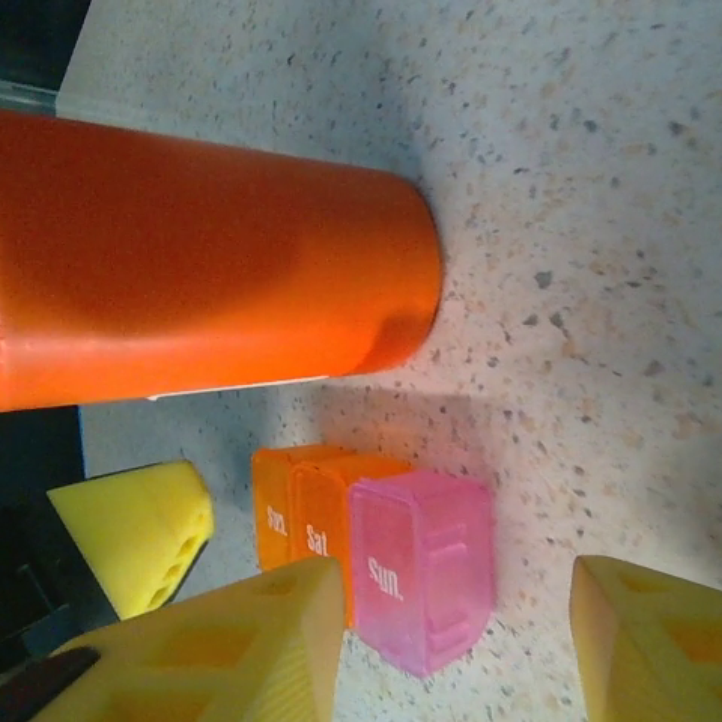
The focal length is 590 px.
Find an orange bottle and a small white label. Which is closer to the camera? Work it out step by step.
Orange bottle: pixel (142, 263), depth ≈ 9.8 cm
Small white label: pixel (387, 579), depth ≈ 12.8 cm
Compare the depths: 9.8 < 12.8
Closer: orange bottle
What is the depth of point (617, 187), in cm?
10.4
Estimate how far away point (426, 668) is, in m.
0.121
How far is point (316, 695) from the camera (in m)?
0.076
